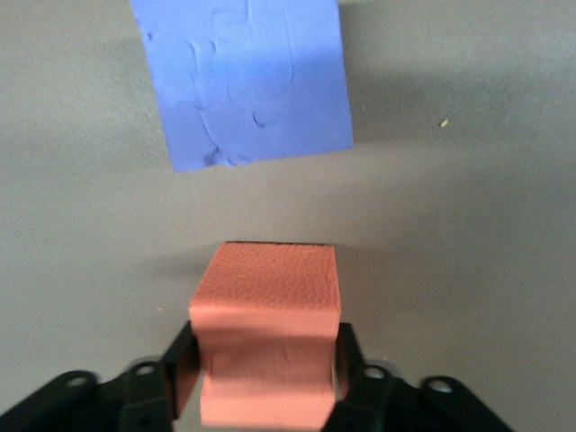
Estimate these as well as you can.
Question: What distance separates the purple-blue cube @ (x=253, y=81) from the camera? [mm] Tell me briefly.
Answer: The depth of the purple-blue cube @ (x=253, y=81) is 109 millimeters.

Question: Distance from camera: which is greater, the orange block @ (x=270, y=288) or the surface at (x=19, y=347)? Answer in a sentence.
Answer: Between the orange block @ (x=270, y=288) and the surface at (x=19, y=347), the greater distance from the camera belongs to the surface at (x=19, y=347).

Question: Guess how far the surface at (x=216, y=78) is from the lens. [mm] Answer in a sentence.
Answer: Judging by eye, the surface at (x=216, y=78) is 109 millimeters from the camera.

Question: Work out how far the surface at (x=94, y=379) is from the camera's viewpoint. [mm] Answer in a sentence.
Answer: The estimated depth of the surface at (x=94, y=379) from the camera is 108 millimeters.

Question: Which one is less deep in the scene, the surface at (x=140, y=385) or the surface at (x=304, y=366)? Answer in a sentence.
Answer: Of the two, the surface at (x=140, y=385) and the surface at (x=304, y=366), the one nearest the camera is the surface at (x=140, y=385).

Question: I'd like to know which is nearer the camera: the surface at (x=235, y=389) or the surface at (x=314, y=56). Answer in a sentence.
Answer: In the depth comparison of the surface at (x=235, y=389) and the surface at (x=314, y=56), the closer one is the surface at (x=314, y=56).

